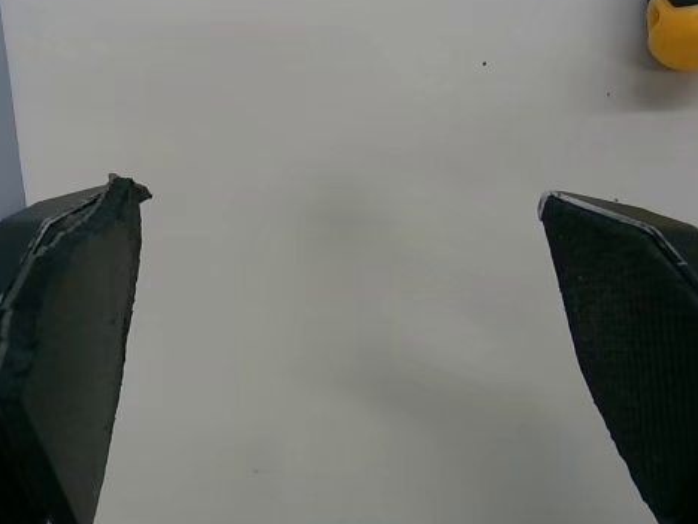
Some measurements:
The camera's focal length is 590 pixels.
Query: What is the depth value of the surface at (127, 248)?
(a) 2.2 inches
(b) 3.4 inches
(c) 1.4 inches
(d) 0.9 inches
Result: b
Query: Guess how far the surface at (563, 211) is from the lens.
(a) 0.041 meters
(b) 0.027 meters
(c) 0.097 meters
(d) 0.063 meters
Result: c
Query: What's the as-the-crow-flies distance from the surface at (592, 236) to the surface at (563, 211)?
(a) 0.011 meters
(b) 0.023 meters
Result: a
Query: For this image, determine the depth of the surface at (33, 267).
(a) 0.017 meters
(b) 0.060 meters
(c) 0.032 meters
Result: b
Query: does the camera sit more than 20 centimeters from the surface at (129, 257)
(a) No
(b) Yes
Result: a
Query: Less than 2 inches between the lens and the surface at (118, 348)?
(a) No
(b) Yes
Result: a
